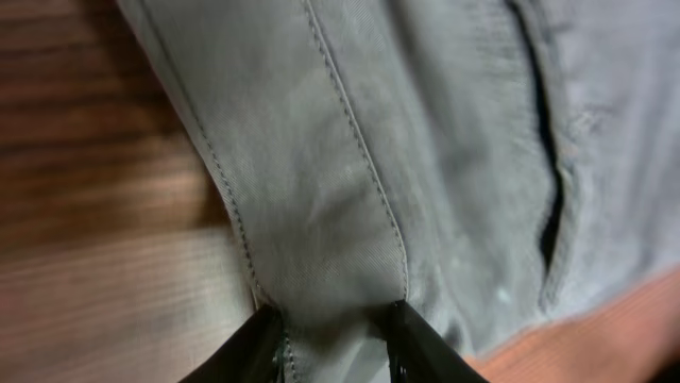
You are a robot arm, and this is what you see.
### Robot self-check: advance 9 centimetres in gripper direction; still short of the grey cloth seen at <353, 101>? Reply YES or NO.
NO

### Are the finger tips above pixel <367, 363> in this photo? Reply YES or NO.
YES

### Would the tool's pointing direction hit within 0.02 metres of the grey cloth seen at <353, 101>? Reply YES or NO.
NO

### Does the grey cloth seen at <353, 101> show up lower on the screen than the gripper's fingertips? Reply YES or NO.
NO

